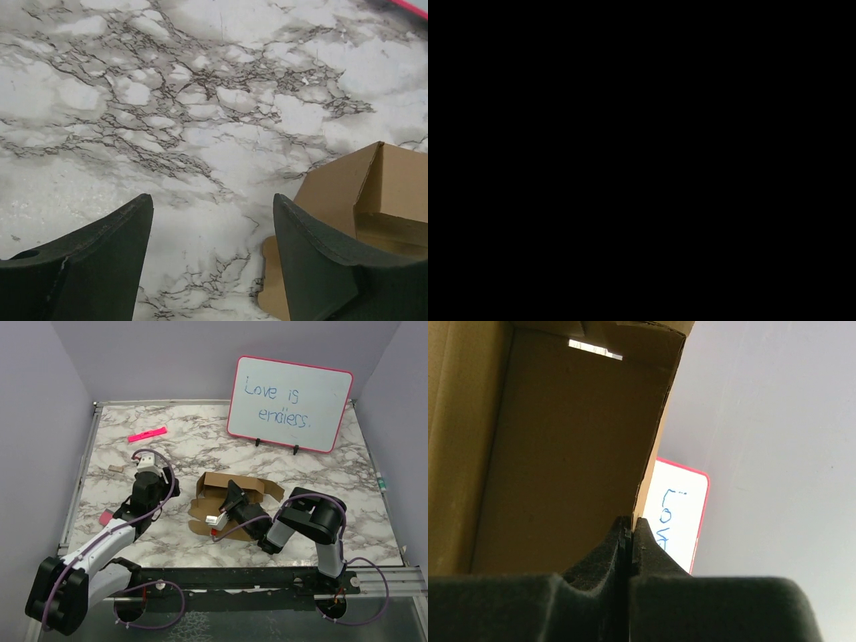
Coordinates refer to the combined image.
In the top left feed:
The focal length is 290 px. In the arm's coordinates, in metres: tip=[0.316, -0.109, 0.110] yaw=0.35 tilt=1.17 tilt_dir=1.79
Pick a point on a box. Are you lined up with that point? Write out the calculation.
Box: pixel (401, 187)
Spot straight below the gripper: (181, 217)
Error right in the picture ≈ 0.135 m
Error up in the picture ≈ 0.015 m
Picture right, in the arm's axes = (cos(yaw), sin(yaw)) = (cos(0.35), sin(0.35)) = (0.939, 0.343)
Picture up, in the arm's axes = (-sin(yaw), cos(yaw)) = (-0.343, 0.939)
Move = error right · picture right + error up · picture up = 0.135 · (0.939, 0.343) + 0.015 · (-0.343, 0.939) = (0.122, 0.060) m
Goal = tip + move = (0.316, -0.109) + (0.122, 0.060) = (0.438, -0.049) m
Length of the move = √(0.122² + 0.060²) = 0.136 m
Lined up (within 0.02 m)? 0.136 ≥ 0.02, so no
